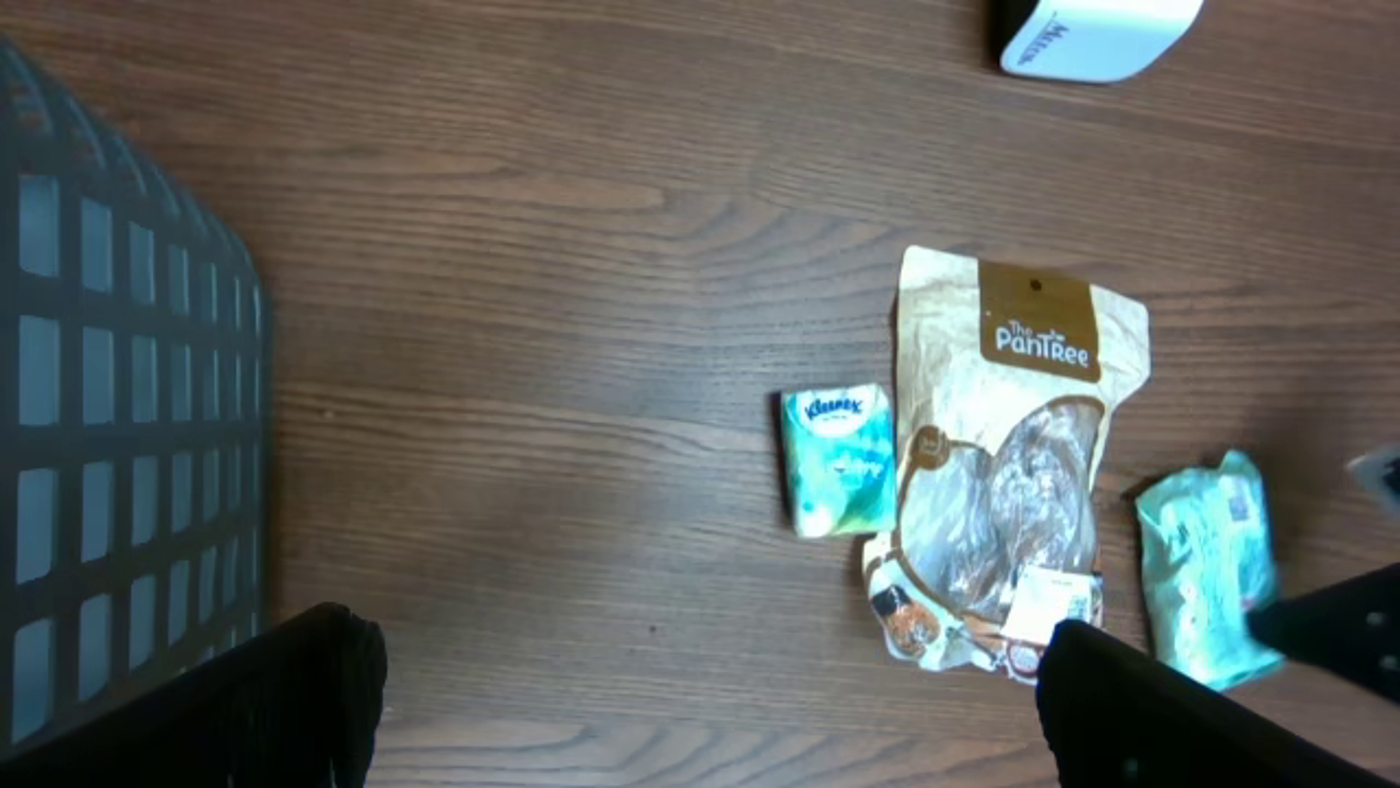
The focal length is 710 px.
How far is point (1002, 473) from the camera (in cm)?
37.6
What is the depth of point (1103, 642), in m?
0.084
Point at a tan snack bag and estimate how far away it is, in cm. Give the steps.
Pixel: (1022, 357)
Edge pixels: (980, 666), (1032, 269)
Size in the image = sqrt((1032 - 980)**2 + (666 - 269)**2) = 400 px
Actual size ~ 22.1 cm
Depth = focal length * actual size / size in the image = 710 * 22.1 / 400 = 39.2 cm
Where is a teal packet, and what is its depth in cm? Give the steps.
Pixel: (1204, 515)
Edge pixels: (1142, 583), (1272, 564)
Size in the image = sqrt((1272 - 1142)**2 + (583 - 564)**2) = 131 px
Actual size ~ 7.2 cm
Depth = focal length * actual size / size in the image = 710 * 7.2 / 131 = 39.0 cm
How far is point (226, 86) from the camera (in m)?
0.354
